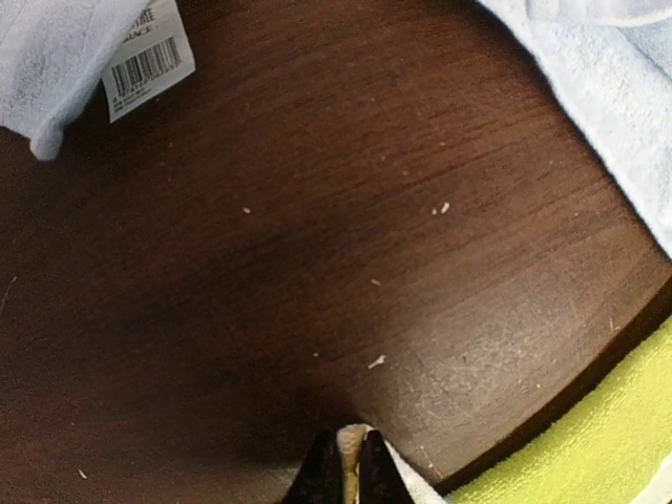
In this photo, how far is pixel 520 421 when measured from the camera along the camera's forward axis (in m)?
0.106

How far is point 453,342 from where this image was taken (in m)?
0.100

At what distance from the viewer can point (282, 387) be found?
0.097 metres

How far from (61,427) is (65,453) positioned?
12mm

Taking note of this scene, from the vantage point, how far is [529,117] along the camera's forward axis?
0.097 m

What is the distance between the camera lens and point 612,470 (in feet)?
0.342

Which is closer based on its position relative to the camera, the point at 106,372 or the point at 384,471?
the point at 384,471

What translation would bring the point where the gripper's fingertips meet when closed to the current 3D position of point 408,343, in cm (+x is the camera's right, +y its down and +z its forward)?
(1.7, -3.0, 0.6)

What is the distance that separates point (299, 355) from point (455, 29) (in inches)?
4.36

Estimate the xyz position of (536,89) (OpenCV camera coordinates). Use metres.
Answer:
(0.064, -0.057, 0.096)

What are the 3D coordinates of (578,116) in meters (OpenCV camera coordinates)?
(0.076, -0.048, 0.092)

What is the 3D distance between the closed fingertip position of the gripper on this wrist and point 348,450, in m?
0.004

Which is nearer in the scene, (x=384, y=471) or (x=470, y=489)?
(x=384, y=471)

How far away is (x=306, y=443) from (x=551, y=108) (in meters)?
0.135

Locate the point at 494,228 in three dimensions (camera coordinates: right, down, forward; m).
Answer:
(0.044, -0.010, 0.099)

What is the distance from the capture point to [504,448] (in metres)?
0.106

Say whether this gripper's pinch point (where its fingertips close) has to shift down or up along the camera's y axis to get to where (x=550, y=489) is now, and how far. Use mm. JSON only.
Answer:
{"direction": "down", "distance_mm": 33}

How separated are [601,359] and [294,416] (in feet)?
0.374

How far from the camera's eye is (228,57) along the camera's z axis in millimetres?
87

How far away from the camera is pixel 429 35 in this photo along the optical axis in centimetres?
9.2

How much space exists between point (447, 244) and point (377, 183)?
2.6 cm

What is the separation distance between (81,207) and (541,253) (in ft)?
0.472

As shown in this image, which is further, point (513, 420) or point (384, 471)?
point (513, 420)

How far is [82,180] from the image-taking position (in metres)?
0.085

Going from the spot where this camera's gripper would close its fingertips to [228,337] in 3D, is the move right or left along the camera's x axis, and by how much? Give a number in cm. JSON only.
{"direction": "left", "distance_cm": 3.4}
